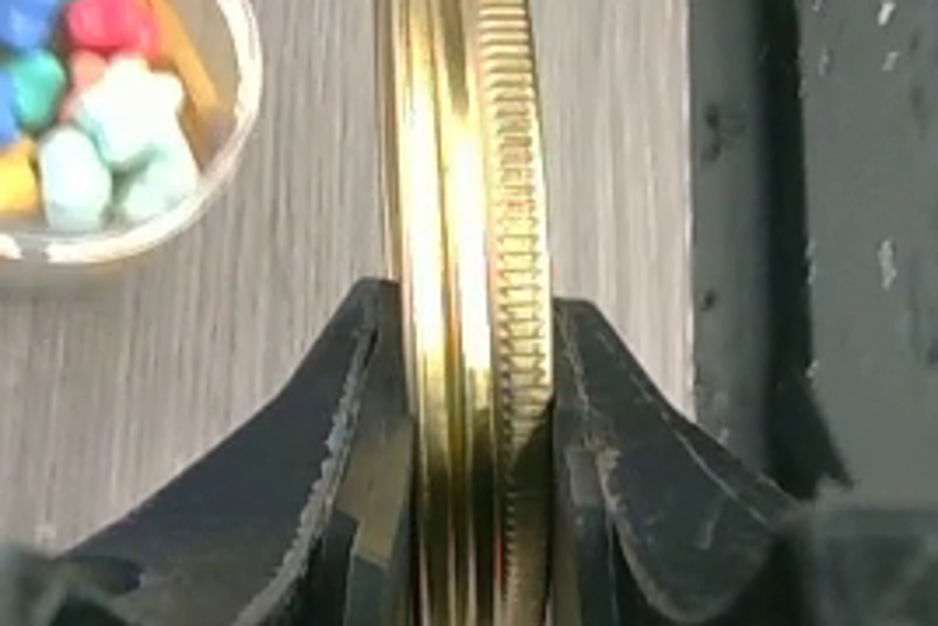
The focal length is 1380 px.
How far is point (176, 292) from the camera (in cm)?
34.3
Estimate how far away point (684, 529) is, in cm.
8.1
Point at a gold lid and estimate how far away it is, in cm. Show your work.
Pixel: (460, 106)
Edges: (398, 274), (548, 266)
Size in the image = sqrt((548 - 398)^2 + (274 - 266)^2) = 150 px
Physical size ≈ 1.2 cm
Depth = focal length * physical size / size in the image = 1380 * 1.2 / 150 = 11.0 cm
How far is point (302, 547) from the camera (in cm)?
7.8
